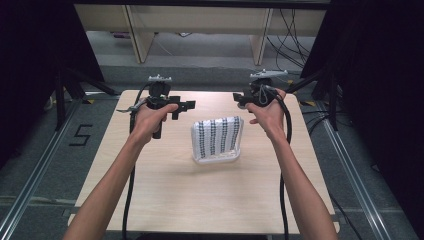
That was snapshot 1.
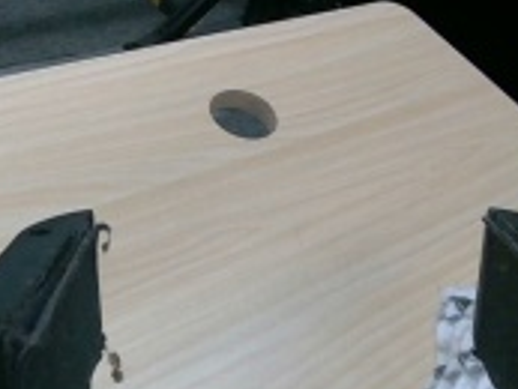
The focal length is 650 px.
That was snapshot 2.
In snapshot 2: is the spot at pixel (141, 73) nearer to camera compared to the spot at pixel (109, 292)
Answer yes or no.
No
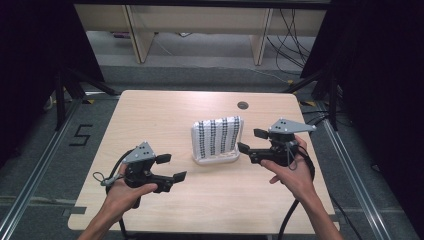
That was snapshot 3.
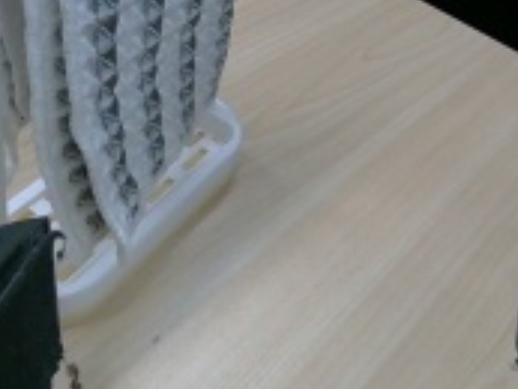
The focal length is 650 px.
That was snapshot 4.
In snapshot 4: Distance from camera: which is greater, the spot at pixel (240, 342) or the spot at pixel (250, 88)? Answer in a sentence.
The spot at pixel (250, 88) is more distant.
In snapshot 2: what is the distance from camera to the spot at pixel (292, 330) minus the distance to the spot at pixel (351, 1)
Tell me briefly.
Approximately -113 cm.
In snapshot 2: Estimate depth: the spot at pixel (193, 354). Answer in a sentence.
I'd say 33 cm.
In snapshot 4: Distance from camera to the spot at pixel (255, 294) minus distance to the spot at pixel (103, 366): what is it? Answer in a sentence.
Depth difference is 4 cm.
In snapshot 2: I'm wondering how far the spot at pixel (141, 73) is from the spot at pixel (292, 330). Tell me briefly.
Best guess: 21 cm.
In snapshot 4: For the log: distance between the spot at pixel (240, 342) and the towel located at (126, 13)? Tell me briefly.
Roughly 15 cm in a straight line.
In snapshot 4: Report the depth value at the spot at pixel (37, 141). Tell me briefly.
Looks like 19 cm.
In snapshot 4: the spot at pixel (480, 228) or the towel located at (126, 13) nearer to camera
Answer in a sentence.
The nearer one is the towel located at (126, 13).
